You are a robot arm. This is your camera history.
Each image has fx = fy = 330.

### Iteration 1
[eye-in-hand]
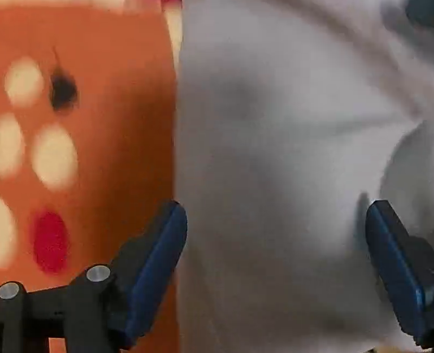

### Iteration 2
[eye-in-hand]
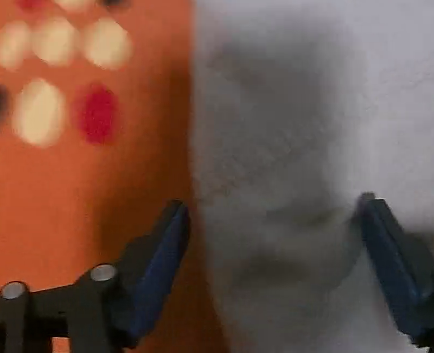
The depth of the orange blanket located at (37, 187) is 16.1 centimeters.
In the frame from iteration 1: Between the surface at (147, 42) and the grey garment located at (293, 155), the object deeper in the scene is the surface at (147, 42).
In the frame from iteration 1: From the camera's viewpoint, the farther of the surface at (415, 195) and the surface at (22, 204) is the surface at (22, 204).
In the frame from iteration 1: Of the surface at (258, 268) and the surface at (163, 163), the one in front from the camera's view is the surface at (258, 268).
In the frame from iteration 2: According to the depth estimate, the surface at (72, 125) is 17.3 centimeters from the camera.
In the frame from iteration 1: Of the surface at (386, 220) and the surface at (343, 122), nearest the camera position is the surface at (386, 220).
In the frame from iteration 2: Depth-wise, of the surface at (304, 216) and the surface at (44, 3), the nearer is the surface at (304, 216).
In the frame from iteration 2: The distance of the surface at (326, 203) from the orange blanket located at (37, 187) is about 14.2 centimeters.
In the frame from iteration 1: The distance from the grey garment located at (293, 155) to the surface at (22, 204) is 15.4 centimeters.
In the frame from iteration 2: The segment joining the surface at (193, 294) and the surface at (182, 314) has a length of 1.2 centimeters.
